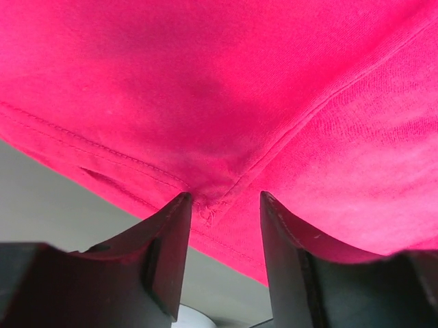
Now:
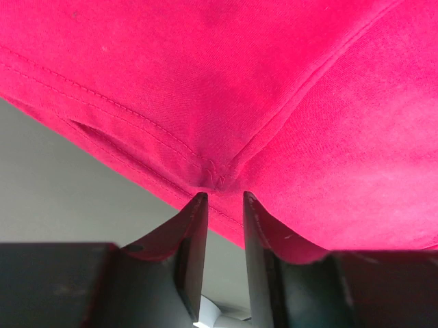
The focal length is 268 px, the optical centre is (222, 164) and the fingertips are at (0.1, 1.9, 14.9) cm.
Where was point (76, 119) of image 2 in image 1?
[83, 166]
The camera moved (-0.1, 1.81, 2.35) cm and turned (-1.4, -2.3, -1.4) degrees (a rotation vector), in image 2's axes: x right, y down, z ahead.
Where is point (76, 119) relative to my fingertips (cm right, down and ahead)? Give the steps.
Match in image 1: (83, 166)
Lens distortion: small
Without the rotation = (83, 166) rotated by (1.4, 2.3, 1.4) degrees = (96, 156)
Parallax in y = 156 − 119 = 37 px
Pixels from centre = 156 − 164 = -8 px
Depth = (focal length × move down − pixels from centre × move ahead) / parallax = (268 × 1.81 − (-8) × 2.35) / 37 = (485.08 − (-18.8)) / 37 = 503.88 / 37 = 13.6 cm
Right of the camera = (x − centre x) × depth / focal length = (76 − 222) × 13.6 / 268 = -7.4 cm
Down from the camera = (y − centre y) × depth / focal length = (119 − 164) × 13.6 / 268 = -2.3 cm
From the fingertips = (right, down, depth) − fingertips = (-7.4, -2.3, 13.6) − (0.1, 1.9, 14.9) = (-7.5, -4.2, -1.3) cm
Between the fingers? no
